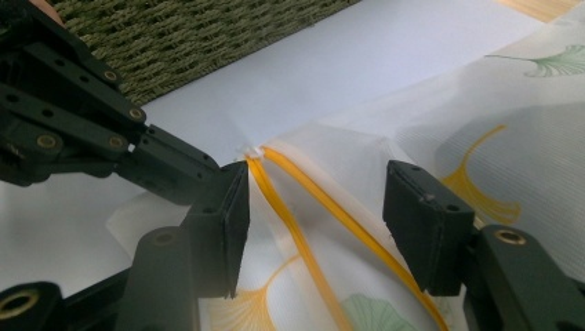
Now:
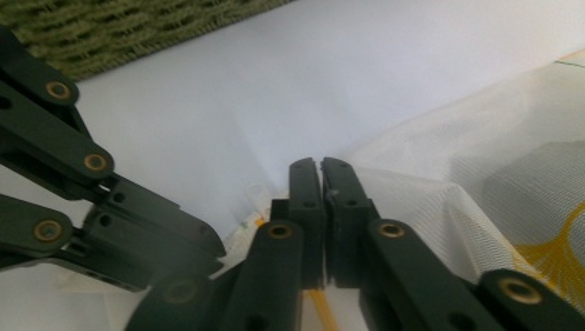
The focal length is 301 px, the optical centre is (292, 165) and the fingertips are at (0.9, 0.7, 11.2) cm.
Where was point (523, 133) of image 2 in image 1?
[452, 106]
